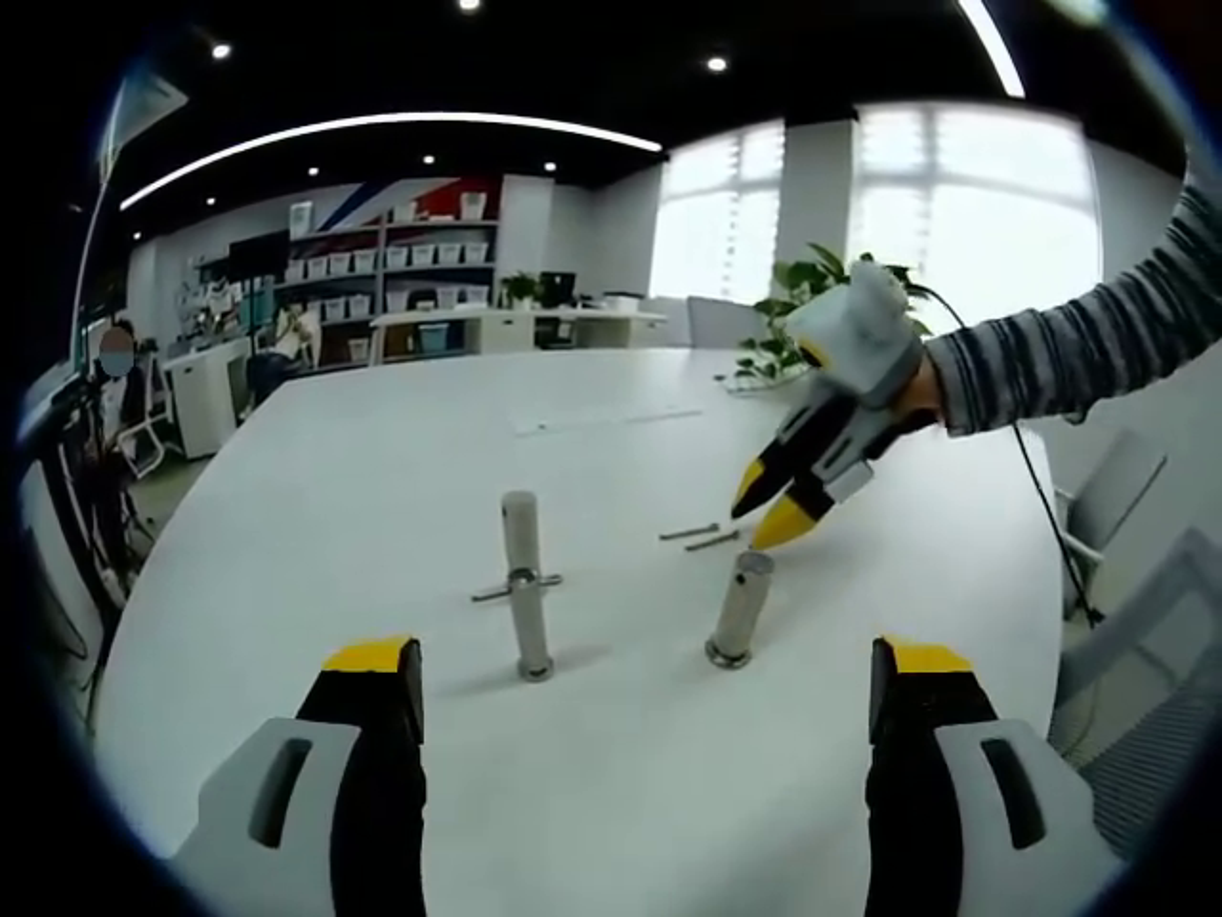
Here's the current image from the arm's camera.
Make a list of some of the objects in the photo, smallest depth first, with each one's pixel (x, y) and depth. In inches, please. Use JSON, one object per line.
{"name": "metal cylinder", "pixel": [535, 663], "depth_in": 6.9}
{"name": "metal cylinder", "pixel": [728, 644], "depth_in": 7.6}
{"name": "metal cylinder", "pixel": [520, 522], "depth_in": 8.2}
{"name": "green potted plant", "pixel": [772, 358], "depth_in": 33.1}
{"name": "white storage bin", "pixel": [338, 264], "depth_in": 133.4}
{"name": "white storage bin", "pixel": [363, 260], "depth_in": 138.7}
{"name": "white storage bin", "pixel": [358, 306], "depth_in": 146.0}
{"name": "white storage bin", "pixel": [422, 255], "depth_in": 152.4}
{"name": "white storage bin", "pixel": [472, 205], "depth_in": 156.4}
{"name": "white storage bin", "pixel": [474, 253], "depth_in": 166.1}

